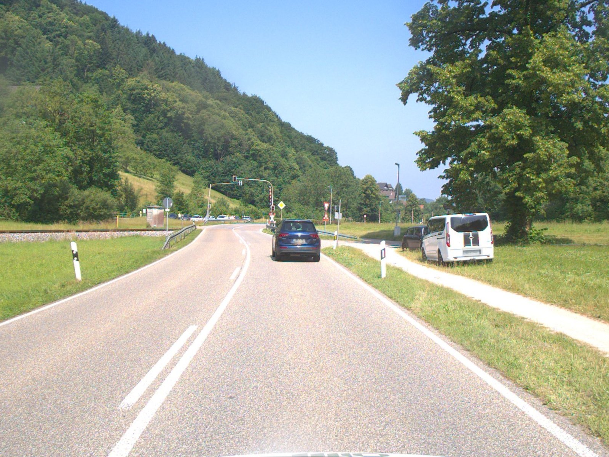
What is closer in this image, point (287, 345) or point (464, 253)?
point (287, 345)

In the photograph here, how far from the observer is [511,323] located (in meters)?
9.47

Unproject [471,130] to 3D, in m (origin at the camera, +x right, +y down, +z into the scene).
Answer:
(10.07, -5.65, 37.11)

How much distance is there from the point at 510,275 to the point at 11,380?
14.7 m

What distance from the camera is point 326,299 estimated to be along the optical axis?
12885 millimetres

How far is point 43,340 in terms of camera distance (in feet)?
26.9

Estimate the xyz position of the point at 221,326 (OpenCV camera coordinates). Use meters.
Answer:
(-1.26, 1.41, 9.33)

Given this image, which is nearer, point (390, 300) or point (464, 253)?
point (390, 300)

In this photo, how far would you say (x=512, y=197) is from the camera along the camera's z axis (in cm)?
3786

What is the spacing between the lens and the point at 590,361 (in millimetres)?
6854

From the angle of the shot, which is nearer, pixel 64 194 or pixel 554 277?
pixel 554 277

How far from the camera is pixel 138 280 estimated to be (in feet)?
54.8

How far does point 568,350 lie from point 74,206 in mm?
79750

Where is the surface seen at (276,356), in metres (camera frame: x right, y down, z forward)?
(-0.34, 1.45, 7.32)

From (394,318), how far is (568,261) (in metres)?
12.7

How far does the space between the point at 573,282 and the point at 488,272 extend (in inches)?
144

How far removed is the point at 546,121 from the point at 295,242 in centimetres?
2253

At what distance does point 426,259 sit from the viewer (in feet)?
85.2

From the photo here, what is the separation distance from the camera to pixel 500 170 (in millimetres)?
36488

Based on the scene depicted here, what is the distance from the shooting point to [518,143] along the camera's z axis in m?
33.6

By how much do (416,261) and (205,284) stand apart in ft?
41.6

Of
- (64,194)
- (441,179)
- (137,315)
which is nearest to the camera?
(137,315)

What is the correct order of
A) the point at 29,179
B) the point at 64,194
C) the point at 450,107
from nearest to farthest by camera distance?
the point at 450,107 → the point at 29,179 → the point at 64,194
